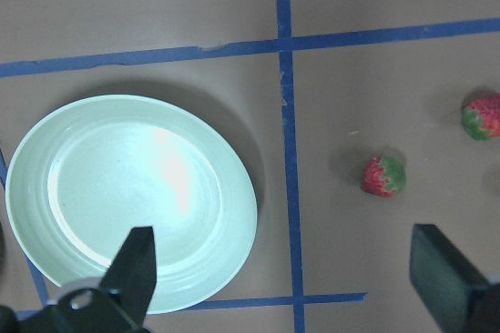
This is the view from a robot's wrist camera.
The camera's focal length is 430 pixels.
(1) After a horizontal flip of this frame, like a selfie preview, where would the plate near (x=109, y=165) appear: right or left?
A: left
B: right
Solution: B
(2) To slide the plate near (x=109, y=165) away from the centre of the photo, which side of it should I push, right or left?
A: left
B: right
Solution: B
